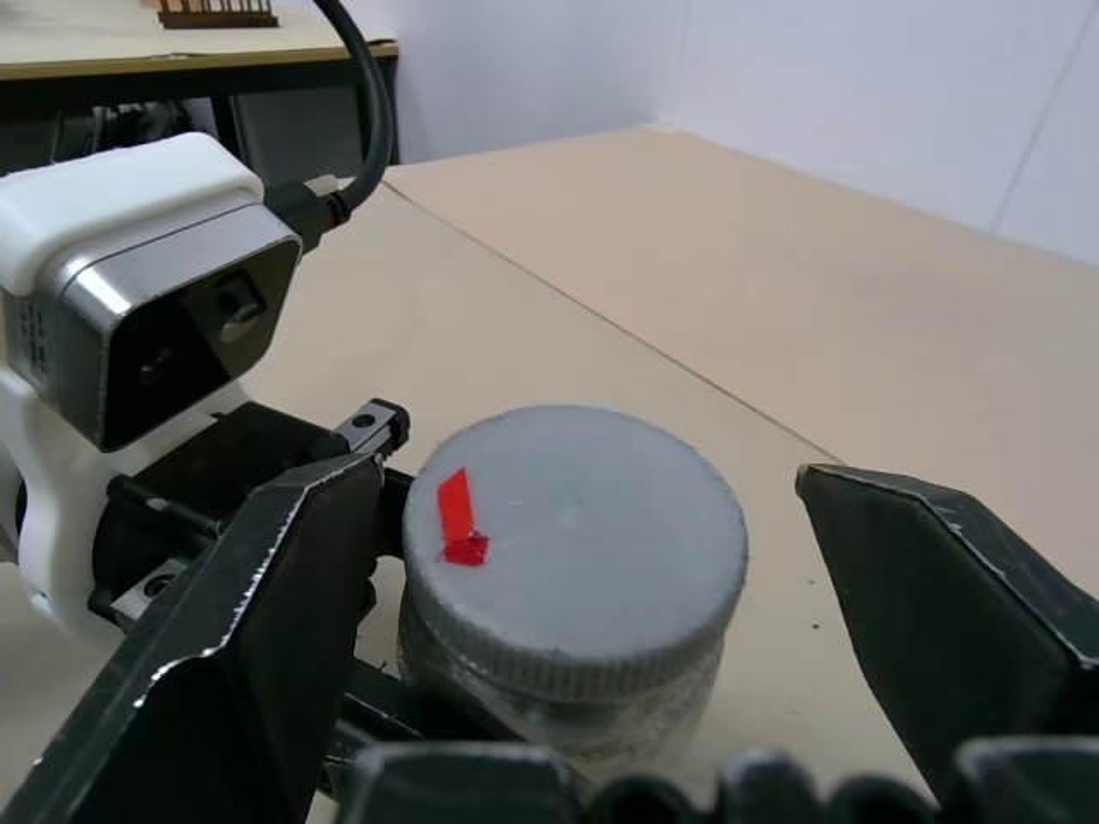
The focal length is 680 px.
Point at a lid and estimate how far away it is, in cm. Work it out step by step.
Pixel: (577, 541)
Edge pixels: (406, 552), (746, 552)
Apparent size = 746 - 406 = 340 px
Real size ≈ 5.1 cm
Distance from the camera = focal length × real size / apparent size = 680 × 5.1 / 340 = 10.2 cm
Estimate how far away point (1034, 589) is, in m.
0.063
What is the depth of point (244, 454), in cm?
15.4
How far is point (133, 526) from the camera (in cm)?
14.2
